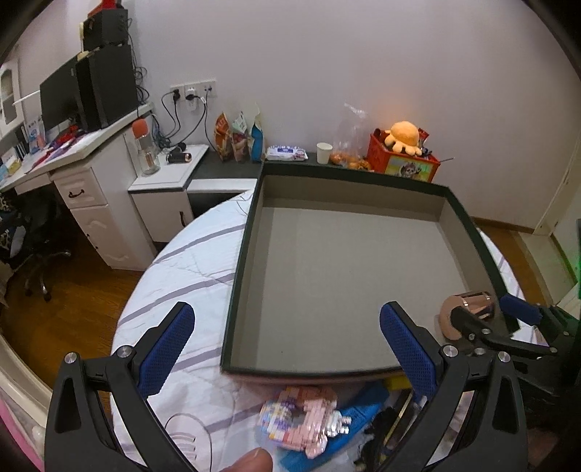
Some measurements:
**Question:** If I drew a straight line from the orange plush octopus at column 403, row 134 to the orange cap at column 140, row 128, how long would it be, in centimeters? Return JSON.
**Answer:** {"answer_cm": 113.4}

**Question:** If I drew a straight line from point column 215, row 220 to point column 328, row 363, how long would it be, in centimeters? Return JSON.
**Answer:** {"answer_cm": 21.2}

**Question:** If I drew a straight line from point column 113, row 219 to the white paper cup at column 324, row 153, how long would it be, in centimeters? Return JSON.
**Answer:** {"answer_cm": 99.4}

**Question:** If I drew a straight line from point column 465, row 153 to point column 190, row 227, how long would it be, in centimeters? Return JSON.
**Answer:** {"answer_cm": 155.3}

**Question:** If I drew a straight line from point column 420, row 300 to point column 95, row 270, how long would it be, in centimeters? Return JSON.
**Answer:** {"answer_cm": 154.5}

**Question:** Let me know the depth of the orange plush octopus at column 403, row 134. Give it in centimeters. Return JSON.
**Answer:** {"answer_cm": 82.4}

